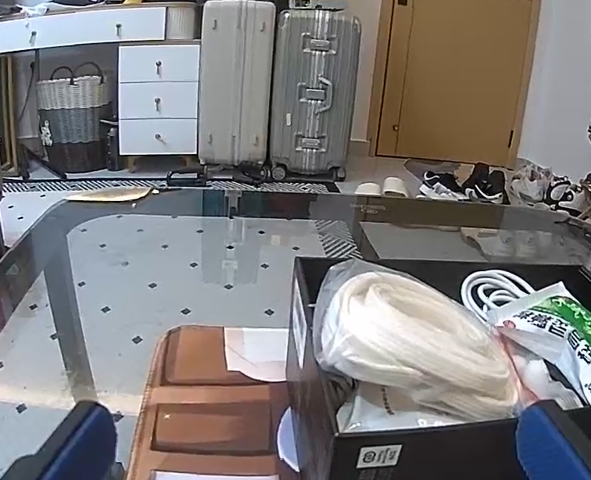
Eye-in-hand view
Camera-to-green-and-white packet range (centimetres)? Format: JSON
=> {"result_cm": 17.2}
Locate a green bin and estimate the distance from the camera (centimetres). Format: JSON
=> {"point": null, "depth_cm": null}
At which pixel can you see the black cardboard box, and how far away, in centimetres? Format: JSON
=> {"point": [478, 471], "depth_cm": 14.5}
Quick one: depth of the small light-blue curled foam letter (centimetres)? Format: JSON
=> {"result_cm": null}
